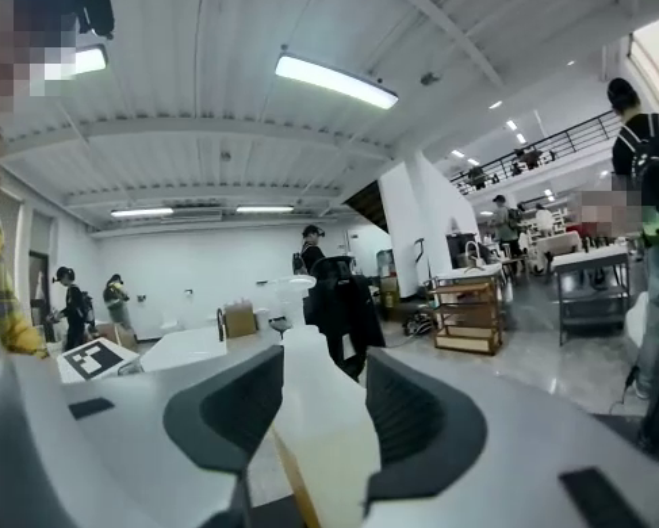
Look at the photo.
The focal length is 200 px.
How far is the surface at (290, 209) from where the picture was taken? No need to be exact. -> Approximately 4.4 meters
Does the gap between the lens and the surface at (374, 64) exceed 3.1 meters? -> No
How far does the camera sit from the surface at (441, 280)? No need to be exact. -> Approximately 2.4 meters
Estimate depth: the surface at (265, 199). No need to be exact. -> Approximately 4.3 meters
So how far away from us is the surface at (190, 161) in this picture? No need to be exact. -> Approximately 2.4 meters
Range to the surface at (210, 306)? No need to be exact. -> Approximately 4.5 meters
